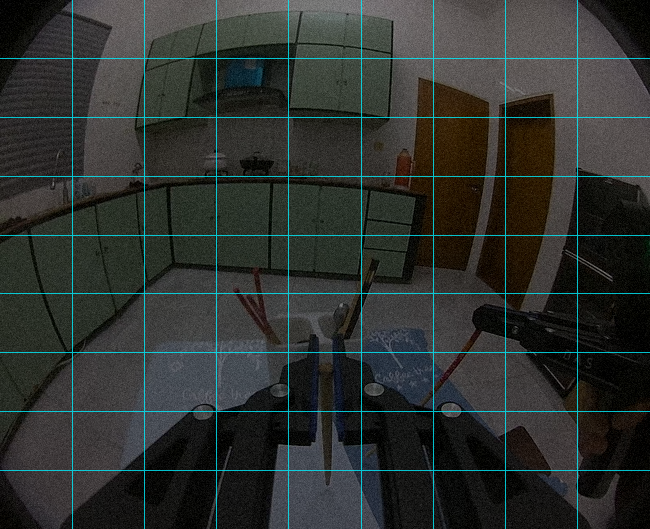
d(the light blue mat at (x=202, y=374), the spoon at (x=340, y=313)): 27 centimetres
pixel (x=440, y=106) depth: 191 centimetres
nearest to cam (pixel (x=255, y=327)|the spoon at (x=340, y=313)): the spoon at (x=340, y=313)
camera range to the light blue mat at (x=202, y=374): 39 centimetres
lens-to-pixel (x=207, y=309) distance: 149 centimetres
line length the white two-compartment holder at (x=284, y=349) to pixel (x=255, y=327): 113 centimetres
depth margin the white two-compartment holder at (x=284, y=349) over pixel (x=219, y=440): 25 centimetres
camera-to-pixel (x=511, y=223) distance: 208 centimetres
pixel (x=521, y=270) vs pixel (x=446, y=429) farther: pixel (x=521, y=270)
